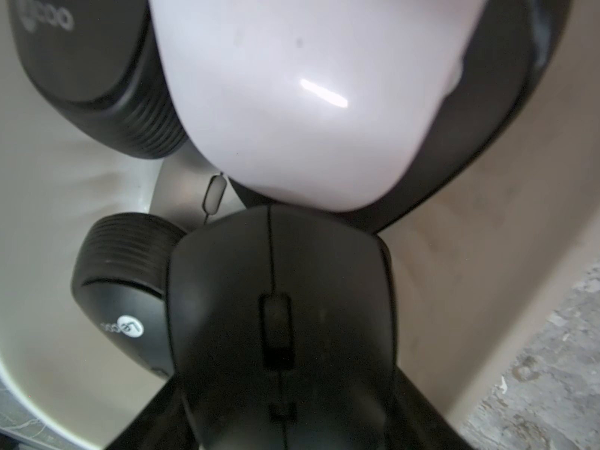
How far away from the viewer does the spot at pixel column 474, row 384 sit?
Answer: About 73mm.
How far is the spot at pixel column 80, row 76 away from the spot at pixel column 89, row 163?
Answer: About 51mm.
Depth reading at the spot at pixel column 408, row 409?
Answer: About 68mm.
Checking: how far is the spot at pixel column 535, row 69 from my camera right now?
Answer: About 54mm.
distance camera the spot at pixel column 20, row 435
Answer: About 243mm.
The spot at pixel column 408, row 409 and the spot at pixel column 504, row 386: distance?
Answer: About 133mm.
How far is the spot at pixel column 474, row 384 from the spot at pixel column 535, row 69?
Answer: About 74mm.
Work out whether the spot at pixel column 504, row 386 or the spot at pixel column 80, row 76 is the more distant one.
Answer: The spot at pixel column 504, row 386.
